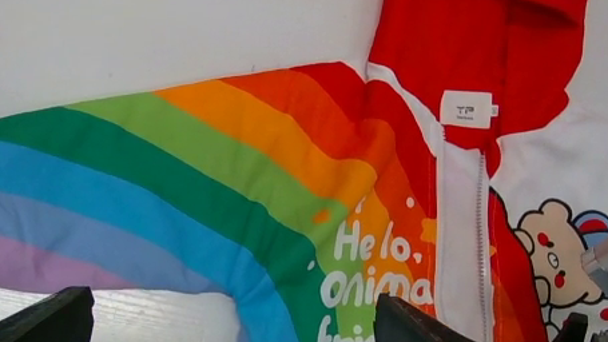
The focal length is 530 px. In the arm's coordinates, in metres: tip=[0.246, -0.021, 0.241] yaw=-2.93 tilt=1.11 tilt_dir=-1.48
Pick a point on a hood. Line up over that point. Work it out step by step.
Hood: pixel (484, 6)
Going straight down, the gripper lands at: (166, 335)
Offset right in the image ≈ 0.259 m
Offset up in the image ≈ 0.289 m
Image right, in the arm's axes = (cos(yaw), sin(yaw)) = (cos(-2.93), sin(-2.93)) = (-0.978, -0.210)
Image up, in the arm's axes = (-sin(yaw), cos(yaw)) = (0.210, -0.978)
Move = offset right × image right + offset up × image up = 0.259 × (-0.978, -0.210) + 0.289 × (0.210, -0.978) = (-0.193, -0.337) m
Goal = tip + move = (0.246, -0.021) + (-0.193, -0.337) = (0.053, -0.358) m
Distance to move = √((-0.193)² + (-0.337)²) = 0.388 m
Already lined up (within 0.02 m)? 0.388 ≥ 0.02, so no
